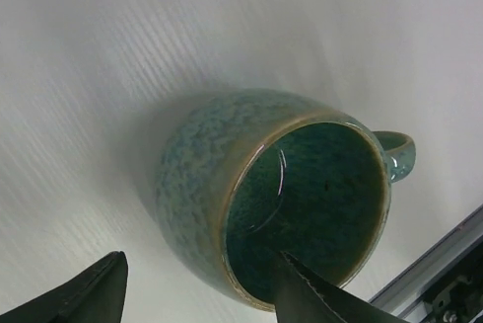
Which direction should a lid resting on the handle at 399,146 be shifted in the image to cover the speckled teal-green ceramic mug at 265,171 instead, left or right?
left
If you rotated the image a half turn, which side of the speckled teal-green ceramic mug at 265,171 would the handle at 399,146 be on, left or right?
left
